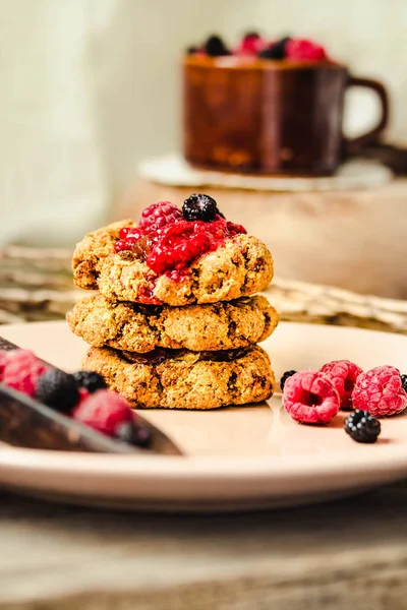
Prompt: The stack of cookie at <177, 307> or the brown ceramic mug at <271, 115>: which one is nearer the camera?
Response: the stack of cookie

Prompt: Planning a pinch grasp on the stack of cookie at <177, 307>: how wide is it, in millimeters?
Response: 70mm

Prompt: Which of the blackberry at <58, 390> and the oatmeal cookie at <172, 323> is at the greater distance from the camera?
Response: the oatmeal cookie

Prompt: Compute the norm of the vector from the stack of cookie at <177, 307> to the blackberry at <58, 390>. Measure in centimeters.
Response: 8.1cm

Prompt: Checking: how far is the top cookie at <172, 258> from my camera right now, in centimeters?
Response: 46.2cm

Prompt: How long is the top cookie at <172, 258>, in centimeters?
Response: 6.3cm

